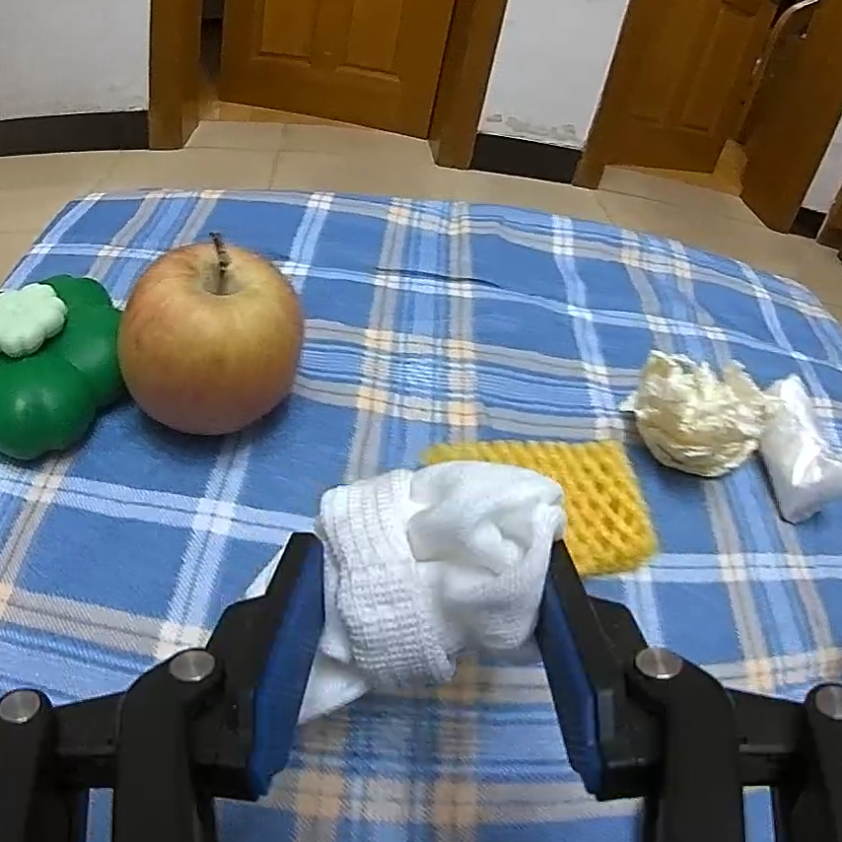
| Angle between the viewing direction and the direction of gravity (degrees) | 44 |
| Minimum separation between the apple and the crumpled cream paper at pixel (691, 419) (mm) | 128 |
